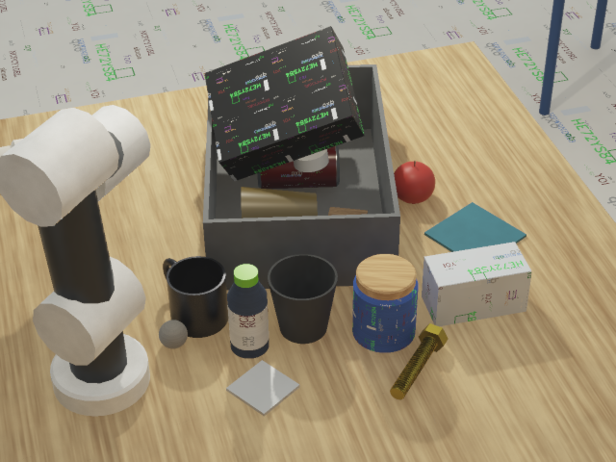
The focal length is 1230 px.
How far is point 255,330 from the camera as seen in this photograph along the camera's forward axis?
1553mm

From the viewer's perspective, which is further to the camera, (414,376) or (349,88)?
(349,88)

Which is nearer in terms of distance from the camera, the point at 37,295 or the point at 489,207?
the point at 37,295

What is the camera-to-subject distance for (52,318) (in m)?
1.431

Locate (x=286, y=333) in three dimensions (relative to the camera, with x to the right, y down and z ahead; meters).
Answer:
(-0.028, 0.134, 1.599)

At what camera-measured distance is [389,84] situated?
2085mm

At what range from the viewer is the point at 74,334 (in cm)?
142.7

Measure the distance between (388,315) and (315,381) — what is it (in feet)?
0.412

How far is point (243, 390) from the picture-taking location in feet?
5.029

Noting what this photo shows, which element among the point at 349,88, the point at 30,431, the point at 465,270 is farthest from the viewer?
the point at 349,88

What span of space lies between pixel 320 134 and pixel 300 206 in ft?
0.347

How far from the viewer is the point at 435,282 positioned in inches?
62.54

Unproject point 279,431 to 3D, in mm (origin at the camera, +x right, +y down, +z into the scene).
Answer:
(-34, 243, 1486)

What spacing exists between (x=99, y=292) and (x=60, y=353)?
104mm

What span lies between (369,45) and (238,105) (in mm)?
1763

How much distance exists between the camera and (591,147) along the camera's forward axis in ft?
10.115

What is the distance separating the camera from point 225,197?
6.039 feet
